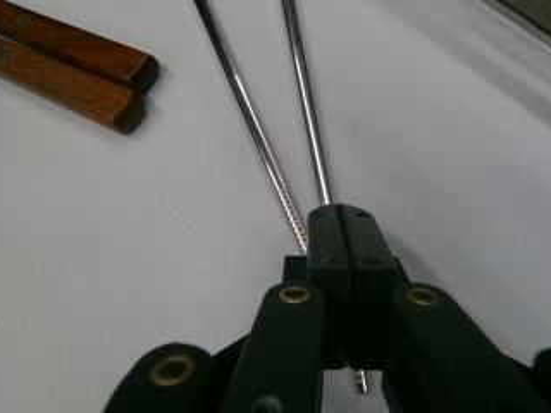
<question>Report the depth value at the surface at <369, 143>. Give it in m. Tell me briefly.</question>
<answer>The surface at <369, 143> is at a depth of 0.13 m.</answer>
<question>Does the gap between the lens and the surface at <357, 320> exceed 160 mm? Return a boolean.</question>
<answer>false</answer>
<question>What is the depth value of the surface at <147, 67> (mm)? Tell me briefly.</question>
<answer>From the lens, the surface at <147, 67> is about 144 mm away.</answer>
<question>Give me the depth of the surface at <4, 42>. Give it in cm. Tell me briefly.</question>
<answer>The surface at <4, 42> has a depth from the camera of 15 cm.</answer>
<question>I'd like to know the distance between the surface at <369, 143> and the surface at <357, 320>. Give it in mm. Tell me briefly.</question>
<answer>The surface at <357, 320> lies at a distance from the surface at <369, 143> of about 76 mm.</answer>
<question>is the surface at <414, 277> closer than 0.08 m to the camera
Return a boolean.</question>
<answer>false</answer>
